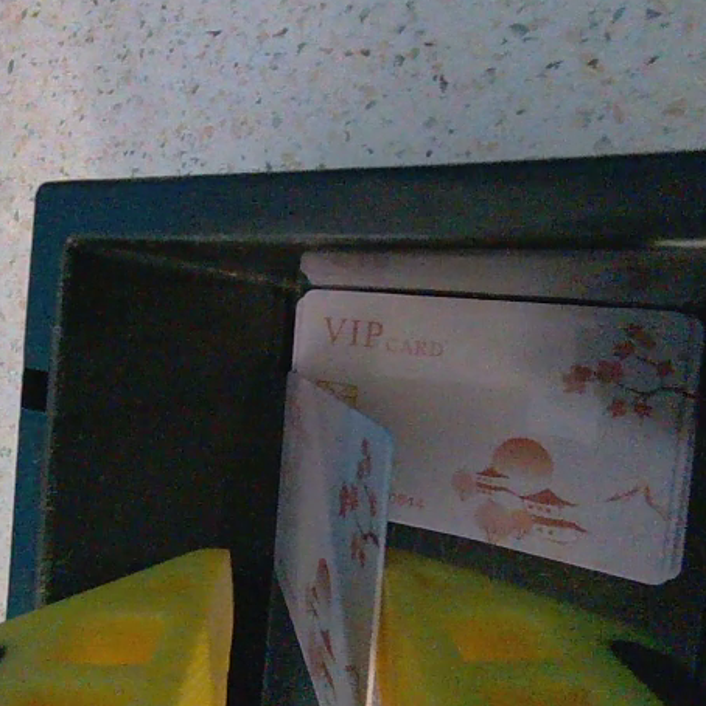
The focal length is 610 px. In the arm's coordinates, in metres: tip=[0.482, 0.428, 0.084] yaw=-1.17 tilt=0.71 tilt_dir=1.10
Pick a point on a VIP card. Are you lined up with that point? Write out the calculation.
VIP card: pixel (523, 442)
Spot straight below the gripper: (334, 559)
Gap right in the image ≈ 0.024 m
Gap up in the image ≈ 0.017 m
Image right, in the arm's axes = (cos(yaw), sin(yaw)) = (cos(-1.17), sin(-1.17)) = (0.390, -0.921)
Image up, in the arm's axes = (-sin(yaw), cos(yaw)) = (0.921, 0.390)
Move = gap right × image right + gap up × image up = 0.024 × (0.390, -0.921) + 0.017 × (0.921, 0.390) = (0.025, -0.015) m
Goal = tip + move = (0.482, 0.428) + (0.025, -0.015) = (0.507, 0.413) m
Length of the move = √(0.025² + (-0.015)²) = 0.029 m
Lined up (within 0.02 m)? 0.029 ≥ 0.02, so no
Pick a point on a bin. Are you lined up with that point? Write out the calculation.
Bin: pixel (151, 411)
Spot straight below the gripper: (334, 559)
Gap right in the image ≈ -0.038 m
Gap up in the image ≈ 0.025 m
Image right, in the arm's axes = (cos(yaw), sin(yaw)) = (cos(-1.17), sin(-1.17)) = (0.390, -0.921)
Image up, in the arm's axes = (-sin(yaw), cos(yaw)) = (0.921, 0.390)
Move = gap right × image right + gap up × image up = -0.038 × (0.390, -0.921) + 0.025 × (0.921, 0.390) = (0.008, 0.045) m
Goal = tip + move = (0.482, 0.428) + (0.008, 0.045) = (0.490, 0.473) m
Length of the move = √(0.008² + 0.045²) = 0.046 m
Lined up (within 0.02 m)? 0.046 ≥ 0.02, so no
